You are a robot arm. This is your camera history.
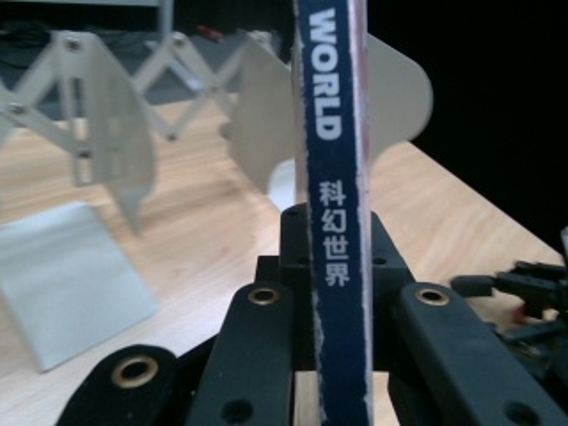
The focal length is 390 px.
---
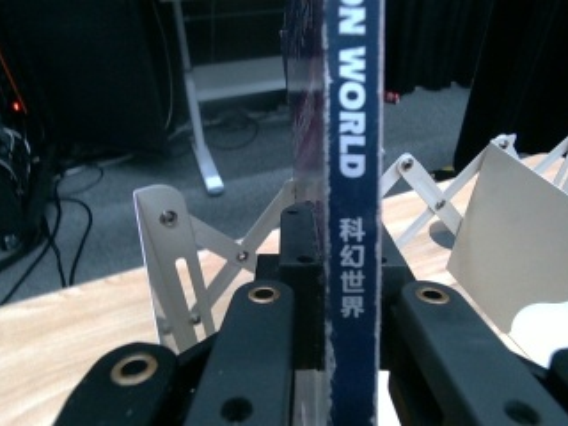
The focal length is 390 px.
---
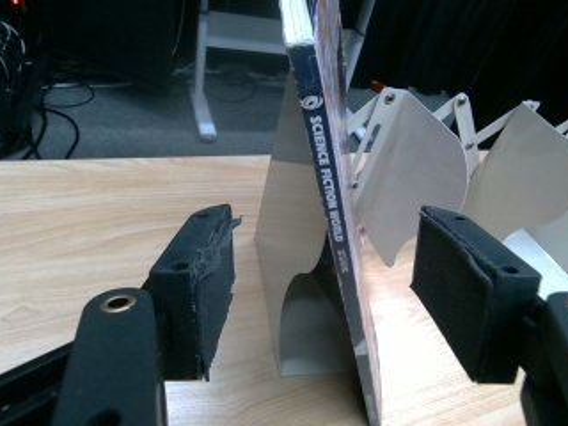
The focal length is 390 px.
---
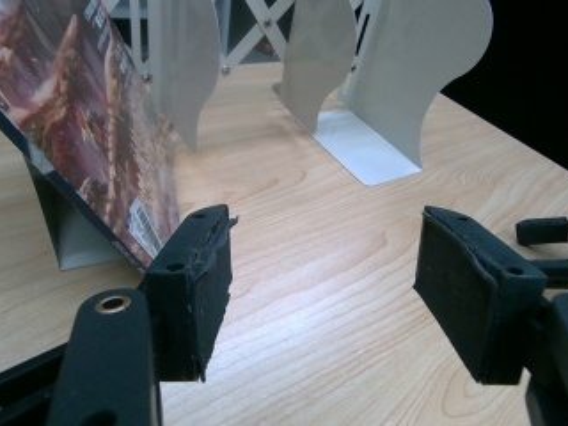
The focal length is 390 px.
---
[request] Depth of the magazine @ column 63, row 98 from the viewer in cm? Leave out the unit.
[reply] 17.8
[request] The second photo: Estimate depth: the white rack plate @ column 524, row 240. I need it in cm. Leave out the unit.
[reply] 25.4
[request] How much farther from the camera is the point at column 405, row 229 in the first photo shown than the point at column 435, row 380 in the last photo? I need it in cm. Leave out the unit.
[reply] 20.6
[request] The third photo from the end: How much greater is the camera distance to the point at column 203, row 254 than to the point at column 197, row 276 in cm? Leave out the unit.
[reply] 15.2
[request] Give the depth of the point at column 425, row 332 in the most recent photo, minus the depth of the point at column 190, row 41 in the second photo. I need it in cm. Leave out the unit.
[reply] -130.5
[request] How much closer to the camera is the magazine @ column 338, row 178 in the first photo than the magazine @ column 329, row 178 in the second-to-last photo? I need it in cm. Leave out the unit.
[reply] 5.4
